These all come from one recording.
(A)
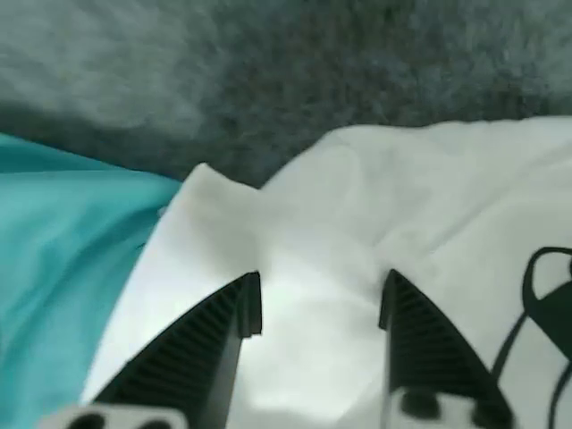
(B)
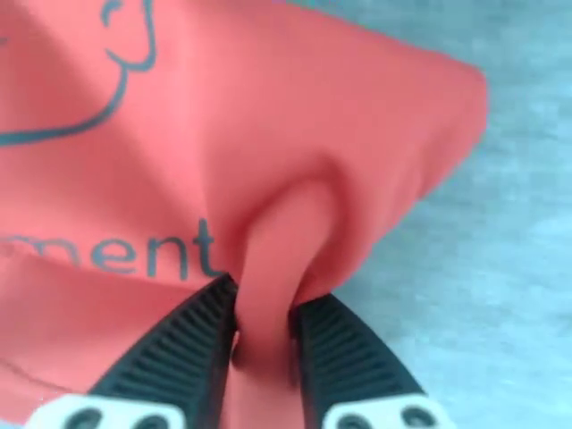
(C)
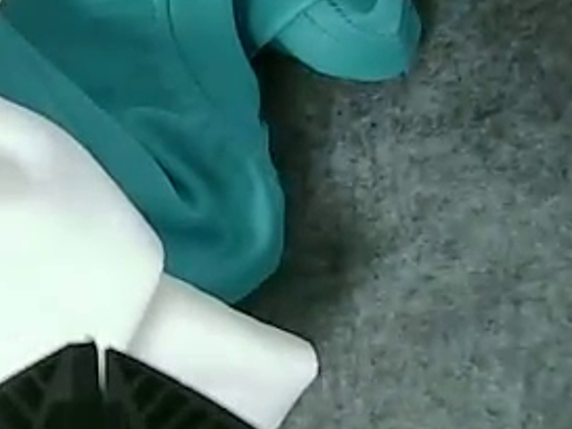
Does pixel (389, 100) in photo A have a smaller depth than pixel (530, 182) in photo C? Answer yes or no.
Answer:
Yes
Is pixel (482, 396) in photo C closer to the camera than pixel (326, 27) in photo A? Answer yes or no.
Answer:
No
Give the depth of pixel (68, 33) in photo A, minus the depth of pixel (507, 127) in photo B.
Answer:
33 mm
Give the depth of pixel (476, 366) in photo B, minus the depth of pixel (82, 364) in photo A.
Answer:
30 mm
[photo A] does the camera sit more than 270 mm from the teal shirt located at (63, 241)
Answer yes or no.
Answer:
No
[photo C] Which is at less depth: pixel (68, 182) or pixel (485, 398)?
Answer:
Pixel (68, 182)
